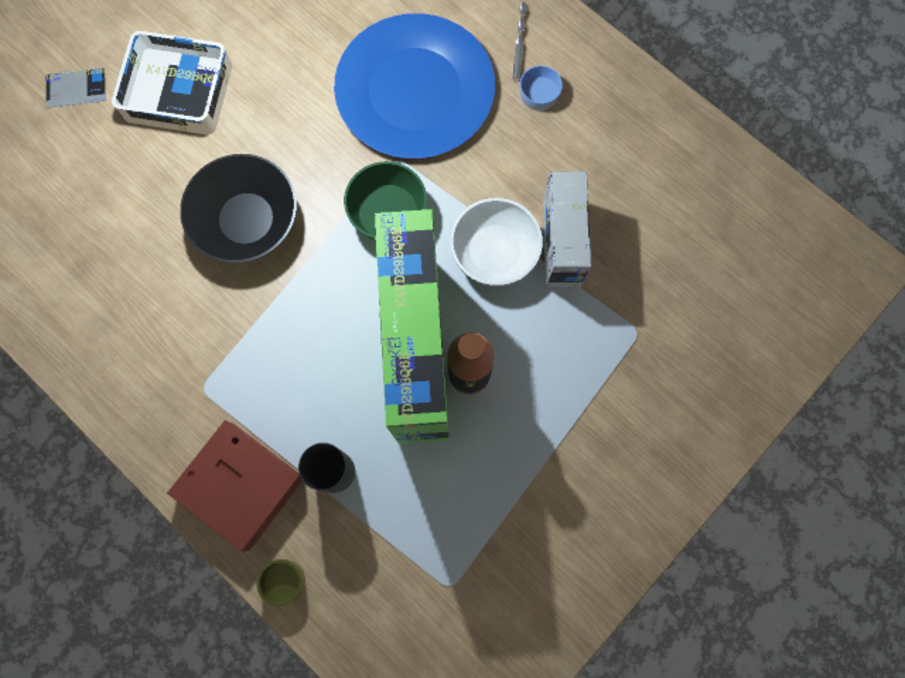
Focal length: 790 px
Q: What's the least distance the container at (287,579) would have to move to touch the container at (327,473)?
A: around 3.7in
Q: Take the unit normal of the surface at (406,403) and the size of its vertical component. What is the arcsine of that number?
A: around 90 degrees
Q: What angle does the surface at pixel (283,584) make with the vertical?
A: around 90 degrees
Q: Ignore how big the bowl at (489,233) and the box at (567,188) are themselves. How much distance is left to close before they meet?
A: around 0.3in
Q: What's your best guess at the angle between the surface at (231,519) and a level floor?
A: around 0 degrees
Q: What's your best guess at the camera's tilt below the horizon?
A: around 77 degrees
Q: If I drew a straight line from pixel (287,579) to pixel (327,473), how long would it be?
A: around 5.4in
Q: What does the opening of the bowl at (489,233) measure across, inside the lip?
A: around 4.5in
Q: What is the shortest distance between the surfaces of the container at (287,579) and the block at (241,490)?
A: around 1.2in
